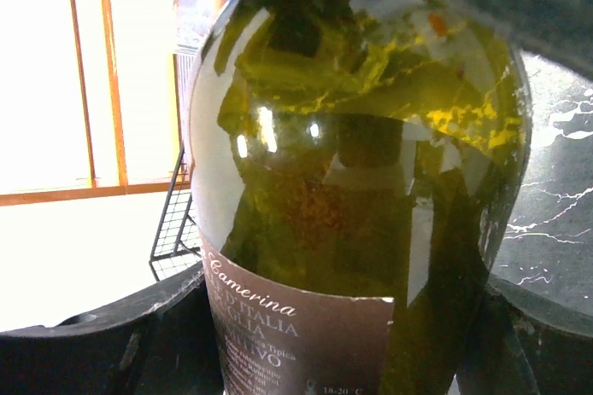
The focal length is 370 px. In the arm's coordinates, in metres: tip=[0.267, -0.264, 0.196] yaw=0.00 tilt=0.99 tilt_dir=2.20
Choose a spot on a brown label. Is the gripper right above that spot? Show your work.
Brown label: pixel (300, 339)
Spot straight below the gripper: (501, 209)
Gap right in the picture ~ 0.047 m, ignoring height (the point only appears left of the landing spot because of the viewpoint)
Gap up in the picture ~ 0.003 m
Picture right, in the arm's axes = (cos(yaw), sin(yaw)) = (cos(0.00), sin(0.00)) = (1.000, 0.000)
Picture up, in the arm's axes = (-sin(yaw), cos(yaw)) = (0.000, 1.000)
Move = gap right * picture right + gap up * picture up = 0.047 * (1.000, 0.000) + 0.003 * (0.000, 1.000) = (0.047, 0.003) m
Goal = tip + move = (0.267, -0.264) + (0.047, 0.003) = (0.314, -0.261) m
Distance to move = sqrt(0.047**2 + 0.003**2) = 0.047 m
Lined up (within 0.02 m)? 0.047 >= 0.02, so no
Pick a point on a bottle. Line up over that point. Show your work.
Bottle: pixel (358, 142)
Spot straight below the gripper: (501, 209)
Gap right in the picture ~ 0.061 m, ignoring height (the point only appears left of the landing spot because of the viewpoint)
Gap up in the picture ~ 0.040 m
Picture right, in the arm's axes = (cos(yaw), sin(yaw)) = (cos(0.00), sin(0.00)) = (1.000, 0.000)
Picture up, in the arm's axes = (-sin(yaw), cos(yaw)) = (0.000, 1.000)
Move = gap right * picture right + gap up * picture up = 0.061 * (1.000, 0.000) + 0.040 * (0.000, 1.000) = (0.061, 0.040) m
Goal = tip + move = (0.267, -0.264) + (0.061, 0.040) = (0.328, -0.224) m
Distance to move = sqrt(0.061**2 + 0.040**2) = 0.073 m
Already lined up (within 0.02 m)? 0.073 >= 0.02, so no
